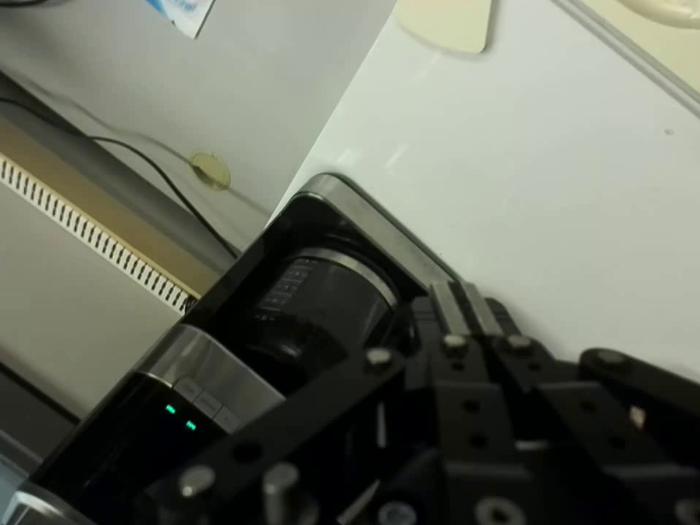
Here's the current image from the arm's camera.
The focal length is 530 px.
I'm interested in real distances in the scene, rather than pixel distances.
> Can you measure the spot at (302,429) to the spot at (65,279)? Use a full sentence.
The spot at (65,279) lies at a distance from the spot at (302,429) of about 72.7 cm.
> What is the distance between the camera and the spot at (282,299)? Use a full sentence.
The spot at (282,299) lies at roughly 46.9 cm from the camera.
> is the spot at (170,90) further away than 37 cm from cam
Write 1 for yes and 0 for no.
1
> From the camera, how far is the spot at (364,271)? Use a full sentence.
The camera is separated from the spot at (364,271) by 51.6 cm.
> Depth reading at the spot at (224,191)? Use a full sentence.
The image puts the spot at (224,191) at a depth of 86.3 cm.
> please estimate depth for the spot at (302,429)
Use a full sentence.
The camera is separated from the spot at (302,429) by 9.6 cm.
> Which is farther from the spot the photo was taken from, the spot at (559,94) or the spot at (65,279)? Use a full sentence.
Of the spot at (559,94) and the spot at (65,279), the more distant from the viewpoint is the spot at (65,279).
